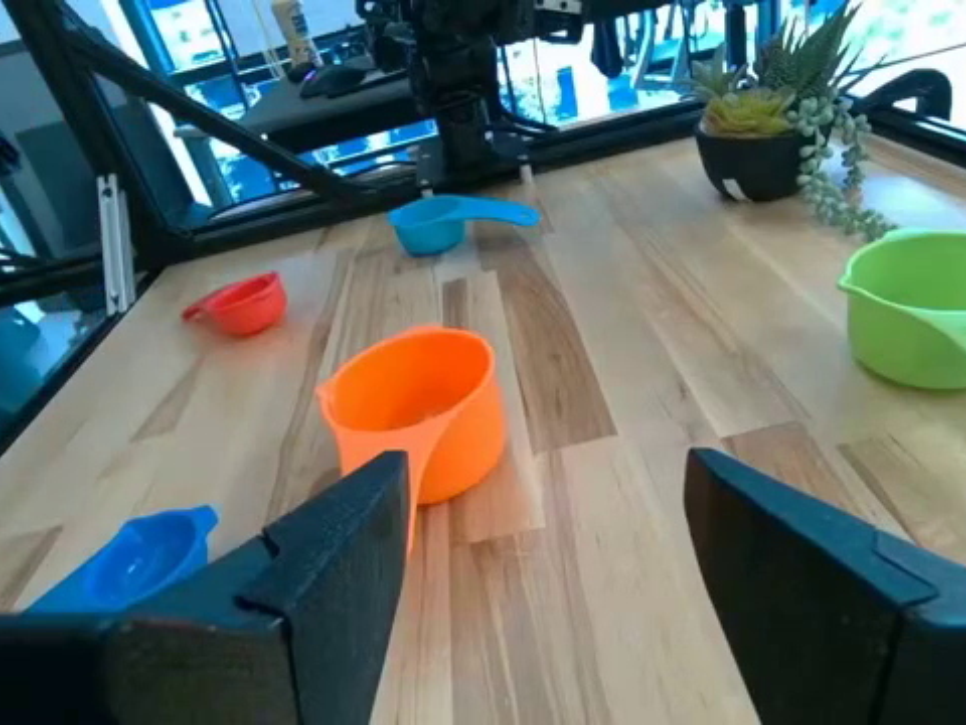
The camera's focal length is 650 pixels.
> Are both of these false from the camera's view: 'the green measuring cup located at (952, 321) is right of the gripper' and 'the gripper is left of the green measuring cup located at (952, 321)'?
no
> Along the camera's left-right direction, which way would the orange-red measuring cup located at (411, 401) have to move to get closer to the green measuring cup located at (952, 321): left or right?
right
